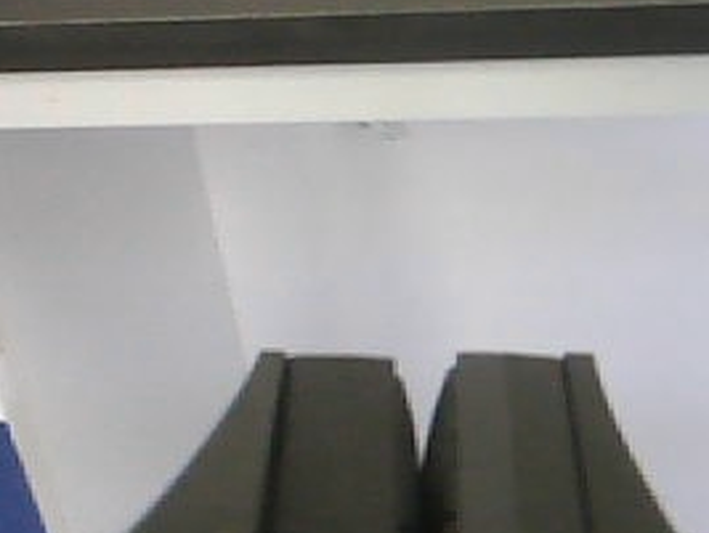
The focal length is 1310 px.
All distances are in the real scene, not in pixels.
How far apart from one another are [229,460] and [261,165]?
1.10 metres

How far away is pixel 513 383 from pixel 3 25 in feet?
1.56

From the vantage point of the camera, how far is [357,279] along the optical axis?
4.102ft

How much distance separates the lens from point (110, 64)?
0.55 metres

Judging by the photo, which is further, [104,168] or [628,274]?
[628,274]

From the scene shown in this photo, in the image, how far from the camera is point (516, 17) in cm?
49.9

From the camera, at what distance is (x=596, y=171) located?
1.14m

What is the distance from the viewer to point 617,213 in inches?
45.74

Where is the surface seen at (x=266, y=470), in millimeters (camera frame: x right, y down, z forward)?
(-6, 15, 101)

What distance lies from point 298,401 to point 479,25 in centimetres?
40.8

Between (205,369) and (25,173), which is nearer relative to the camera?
(25,173)

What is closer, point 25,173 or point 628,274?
point 25,173

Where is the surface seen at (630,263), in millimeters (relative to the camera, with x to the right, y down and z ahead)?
(251, -2, 1191)

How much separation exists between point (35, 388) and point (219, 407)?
344 mm

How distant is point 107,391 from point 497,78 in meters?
0.43

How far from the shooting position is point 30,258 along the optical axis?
0.75 meters

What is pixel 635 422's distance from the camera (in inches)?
51.12

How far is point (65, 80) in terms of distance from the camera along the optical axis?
0.55m

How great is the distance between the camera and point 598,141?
3.679 feet

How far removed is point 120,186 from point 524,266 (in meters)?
0.46

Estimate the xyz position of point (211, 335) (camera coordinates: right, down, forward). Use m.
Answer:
(-0.114, 0.054, 1.075)
